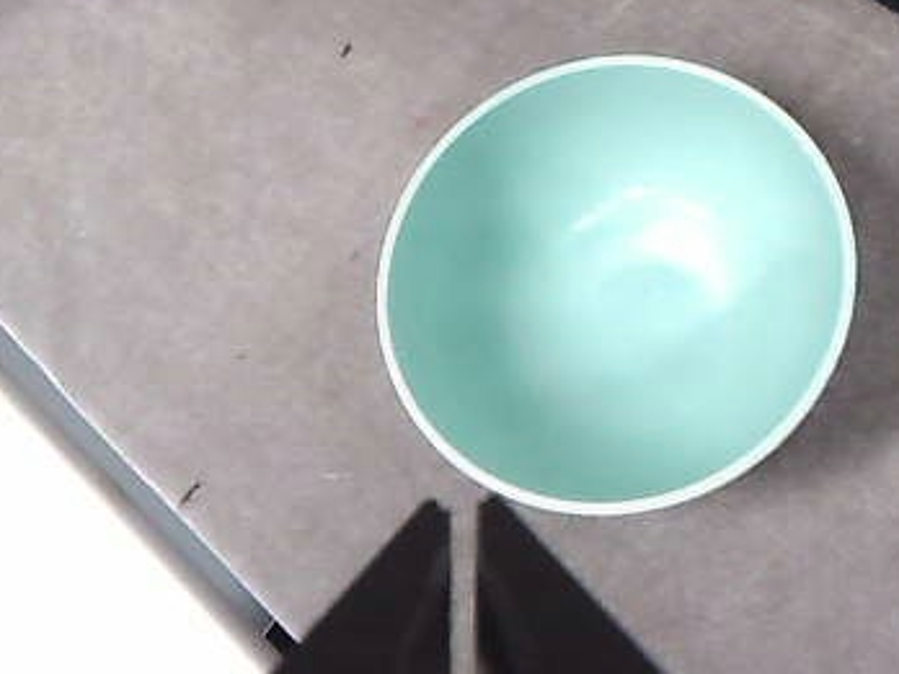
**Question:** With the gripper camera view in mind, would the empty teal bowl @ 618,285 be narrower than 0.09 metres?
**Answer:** no

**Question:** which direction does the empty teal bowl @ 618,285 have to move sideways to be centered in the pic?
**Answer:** left

